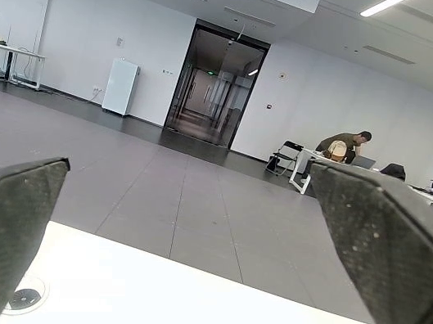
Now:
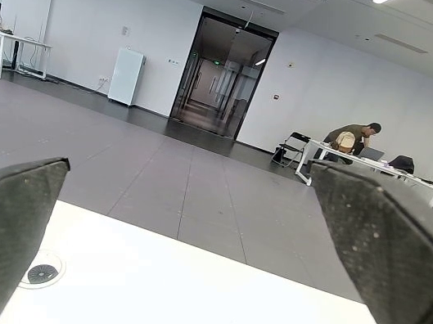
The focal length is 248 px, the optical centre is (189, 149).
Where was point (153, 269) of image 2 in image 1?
[141, 290]
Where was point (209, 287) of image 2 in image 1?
[199, 308]
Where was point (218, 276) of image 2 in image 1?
[208, 295]
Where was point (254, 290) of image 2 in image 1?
[245, 310]
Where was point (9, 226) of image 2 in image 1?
on the gripper
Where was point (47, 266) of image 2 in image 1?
[30, 290]
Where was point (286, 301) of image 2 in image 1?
[276, 320]
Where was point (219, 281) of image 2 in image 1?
[209, 301]
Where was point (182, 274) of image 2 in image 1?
[171, 295]
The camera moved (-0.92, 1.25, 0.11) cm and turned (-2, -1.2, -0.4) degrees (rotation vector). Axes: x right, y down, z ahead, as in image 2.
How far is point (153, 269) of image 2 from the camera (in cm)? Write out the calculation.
In image 1: (141, 290)
Lens distortion: small
With the camera's turn undone = (141, 290) rotated by (2, 1.2, 0.4) degrees = (146, 278)
Parallax in y = 278 - 269 = 9 px, too small to triangulate
Estimated depth: about 34.0 cm
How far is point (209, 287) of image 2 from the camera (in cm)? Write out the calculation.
In image 1: (199, 308)
Lens distortion: small
With the camera's turn undone = (199, 308) rotated by (2, 1.2, 0.4) degrees = (203, 296)
Parallax in y = 296 - 287 = 9 px, too small to triangulate
Estimated depth: about 34.4 cm
